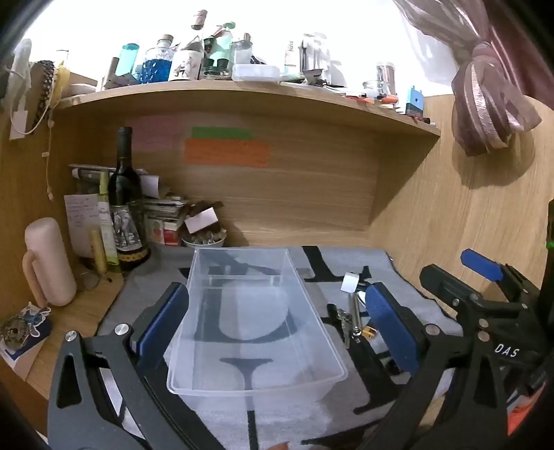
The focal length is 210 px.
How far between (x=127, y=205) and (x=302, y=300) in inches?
12.51

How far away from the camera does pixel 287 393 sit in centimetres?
14.6

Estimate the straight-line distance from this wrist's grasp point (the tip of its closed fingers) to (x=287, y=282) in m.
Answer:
0.233

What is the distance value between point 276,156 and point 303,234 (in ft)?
0.730

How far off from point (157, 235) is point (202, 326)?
9.10 inches

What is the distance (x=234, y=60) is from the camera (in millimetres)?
311

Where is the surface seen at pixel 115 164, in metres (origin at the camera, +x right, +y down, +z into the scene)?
(-0.424, -0.156, 0.424)

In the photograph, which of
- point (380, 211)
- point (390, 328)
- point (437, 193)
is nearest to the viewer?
point (390, 328)

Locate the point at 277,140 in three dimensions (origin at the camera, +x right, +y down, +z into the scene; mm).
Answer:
(3, -201, 486)

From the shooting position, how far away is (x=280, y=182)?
0.525 meters

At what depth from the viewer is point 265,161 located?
1.643 ft

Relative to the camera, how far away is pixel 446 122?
11.43 inches

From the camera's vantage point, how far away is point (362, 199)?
57.5 centimetres

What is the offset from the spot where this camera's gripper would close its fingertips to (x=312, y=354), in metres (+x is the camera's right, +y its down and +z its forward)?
(0.046, 0.129, 0.097)

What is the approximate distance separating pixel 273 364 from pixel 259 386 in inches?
1.50

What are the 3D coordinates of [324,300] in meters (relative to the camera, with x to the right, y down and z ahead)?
(0.089, 0.140, 0.365)

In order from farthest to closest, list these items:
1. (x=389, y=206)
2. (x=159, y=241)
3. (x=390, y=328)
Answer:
1. (x=389, y=206)
2. (x=159, y=241)
3. (x=390, y=328)

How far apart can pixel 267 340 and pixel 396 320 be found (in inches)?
9.37

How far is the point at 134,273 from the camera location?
322mm

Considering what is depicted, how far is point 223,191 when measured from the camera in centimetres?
50.8

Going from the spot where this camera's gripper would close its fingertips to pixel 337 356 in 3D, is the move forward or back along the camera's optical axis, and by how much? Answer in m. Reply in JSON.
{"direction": "forward", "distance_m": 0.042}

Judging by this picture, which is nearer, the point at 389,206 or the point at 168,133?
the point at 168,133

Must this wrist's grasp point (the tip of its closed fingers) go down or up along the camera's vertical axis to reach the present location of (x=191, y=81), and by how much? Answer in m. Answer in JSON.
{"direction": "up", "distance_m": 0.232}

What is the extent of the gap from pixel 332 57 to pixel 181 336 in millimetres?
673

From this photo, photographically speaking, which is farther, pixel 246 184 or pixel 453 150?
pixel 246 184

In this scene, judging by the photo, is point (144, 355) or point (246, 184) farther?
point (246, 184)

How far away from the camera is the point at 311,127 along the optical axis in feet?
1.593
